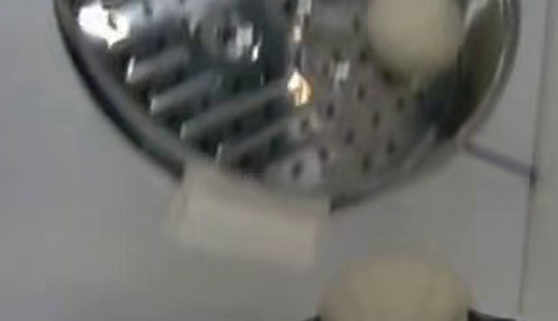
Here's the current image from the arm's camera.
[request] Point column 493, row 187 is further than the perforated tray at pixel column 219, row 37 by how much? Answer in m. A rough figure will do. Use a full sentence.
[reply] The camera's distance to point column 493, row 187 is greater than its distance to the perforated tray at pixel column 219, row 37 by 0.19m.
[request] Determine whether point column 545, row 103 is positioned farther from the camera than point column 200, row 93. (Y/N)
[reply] Y
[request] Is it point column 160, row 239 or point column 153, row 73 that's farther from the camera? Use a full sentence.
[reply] As for point column 160, row 239 and point column 153, row 73, the farther away is point column 160, row 239.
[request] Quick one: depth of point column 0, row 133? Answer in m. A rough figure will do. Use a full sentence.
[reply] Point column 0, row 133 has a depth from the camera of 0.49m.
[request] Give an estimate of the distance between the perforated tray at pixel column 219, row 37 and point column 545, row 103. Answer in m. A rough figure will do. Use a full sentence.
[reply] The real-world distance between the perforated tray at pixel column 219, row 37 and point column 545, row 103 is approximately 0.43m.
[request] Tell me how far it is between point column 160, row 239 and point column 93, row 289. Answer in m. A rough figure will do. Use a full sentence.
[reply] distance from point column 160, row 239 to point column 93, row 289 is roughly 0.07m
